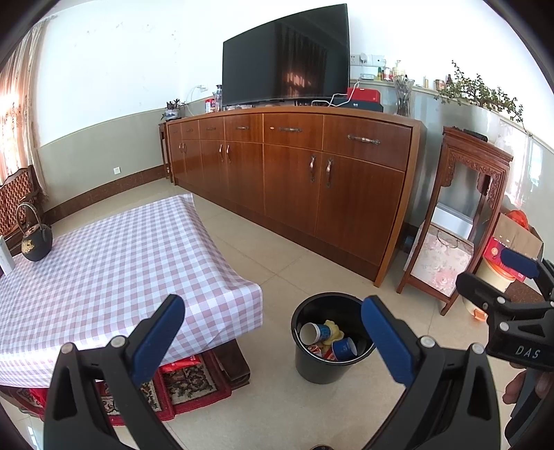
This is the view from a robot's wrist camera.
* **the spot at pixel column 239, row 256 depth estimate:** 1163mm
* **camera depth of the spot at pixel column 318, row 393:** 534mm
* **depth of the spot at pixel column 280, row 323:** 788mm
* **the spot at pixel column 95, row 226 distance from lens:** 541mm
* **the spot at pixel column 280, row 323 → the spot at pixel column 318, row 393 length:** 323mm
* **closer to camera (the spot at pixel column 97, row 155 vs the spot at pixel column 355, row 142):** the spot at pixel column 355, row 142
